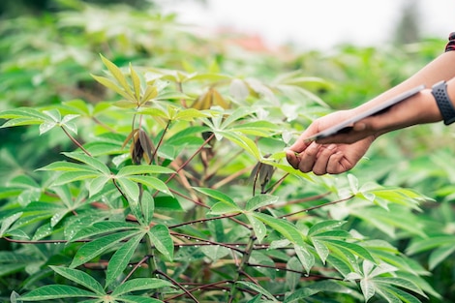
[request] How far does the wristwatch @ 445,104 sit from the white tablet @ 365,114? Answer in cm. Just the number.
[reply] 11.2
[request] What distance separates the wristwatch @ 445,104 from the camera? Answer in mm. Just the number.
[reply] 1244
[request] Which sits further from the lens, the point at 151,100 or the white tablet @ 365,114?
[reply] point at 151,100
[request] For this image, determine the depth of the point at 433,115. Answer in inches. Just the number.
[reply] 49.3
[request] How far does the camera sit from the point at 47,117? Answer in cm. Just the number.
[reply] 147.5
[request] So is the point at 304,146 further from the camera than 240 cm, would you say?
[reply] nope
